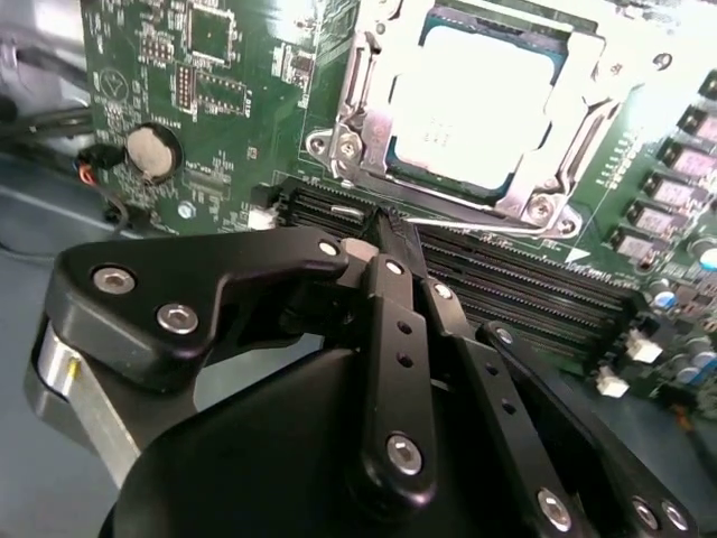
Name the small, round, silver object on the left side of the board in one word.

Battery

Is the round silver battery located at (151, 151) less than 41 centimetres out from the lens?

Yes

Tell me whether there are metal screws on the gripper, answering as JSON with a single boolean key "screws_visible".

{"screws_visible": true}

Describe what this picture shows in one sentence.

A black robotic gripper reaches over a green circuit board with long black slots and a shiny square chip held in a metal frame.

